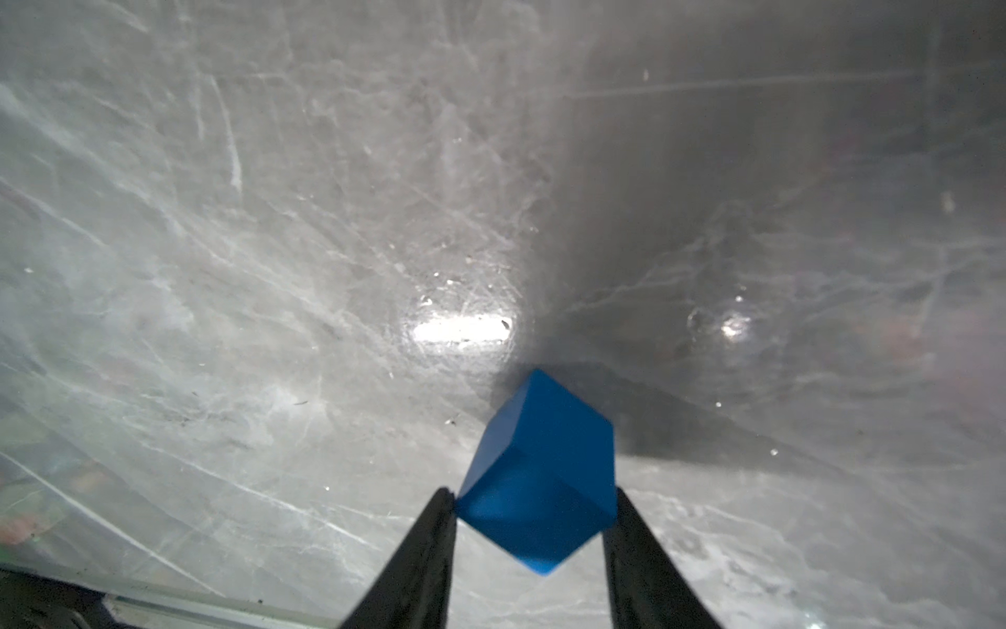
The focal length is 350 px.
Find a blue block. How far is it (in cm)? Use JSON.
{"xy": [543, 431], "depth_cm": 8.5}
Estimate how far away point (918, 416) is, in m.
0.09
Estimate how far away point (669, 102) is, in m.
0.07
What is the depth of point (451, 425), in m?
0.12
